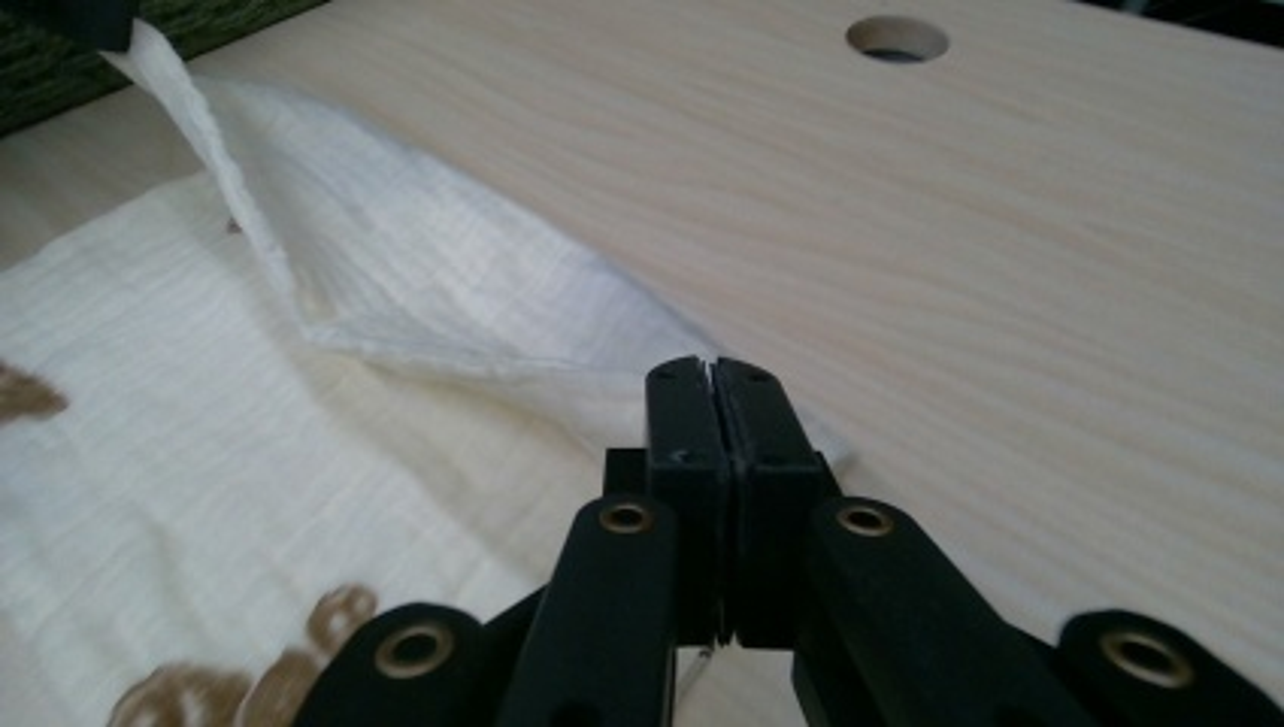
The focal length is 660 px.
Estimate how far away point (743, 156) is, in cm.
27.1
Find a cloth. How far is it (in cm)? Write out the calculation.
Pixel: (337, 355)
Edges: (175, 663), (437, 160)
Apparent span = √((437 - 175)² + (663 - 160)²) = 567 px
Actual span ≈ 18.4 cm
Depth = focal length × actual span / apparent span = 660 × 18.4 / 567 = 21.4 cm
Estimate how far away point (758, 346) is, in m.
0.210
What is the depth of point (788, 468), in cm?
7.5
